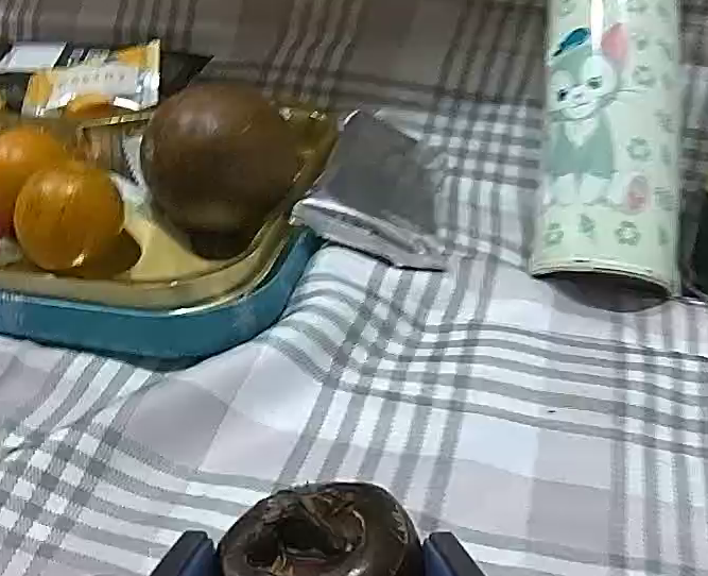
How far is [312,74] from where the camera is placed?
0.441m

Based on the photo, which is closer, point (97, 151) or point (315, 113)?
point (97, 151)

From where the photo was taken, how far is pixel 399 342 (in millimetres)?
286

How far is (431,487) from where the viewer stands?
0.228 m

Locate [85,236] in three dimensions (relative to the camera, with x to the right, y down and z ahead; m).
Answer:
(-0.089, -0.018, 0.254)

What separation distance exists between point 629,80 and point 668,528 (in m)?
0.192

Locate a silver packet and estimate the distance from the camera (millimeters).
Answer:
(380,191), 347 millimeters

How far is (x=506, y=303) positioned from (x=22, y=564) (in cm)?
20.6

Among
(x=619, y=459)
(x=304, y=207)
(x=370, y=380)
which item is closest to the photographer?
(x=619, y=459)

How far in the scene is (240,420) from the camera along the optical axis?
24.7 centimetres

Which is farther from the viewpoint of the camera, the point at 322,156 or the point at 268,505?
the point at 322,156

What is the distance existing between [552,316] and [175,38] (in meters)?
0.280

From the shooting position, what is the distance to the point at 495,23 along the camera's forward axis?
1.350 feet

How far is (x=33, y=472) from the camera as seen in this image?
0.721ft

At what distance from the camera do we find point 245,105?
0.308 m

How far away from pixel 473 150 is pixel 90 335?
0.238 m

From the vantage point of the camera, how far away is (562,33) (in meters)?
0.342

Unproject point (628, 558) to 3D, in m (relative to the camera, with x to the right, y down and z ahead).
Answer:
(0.079, 0.076, 0.207)
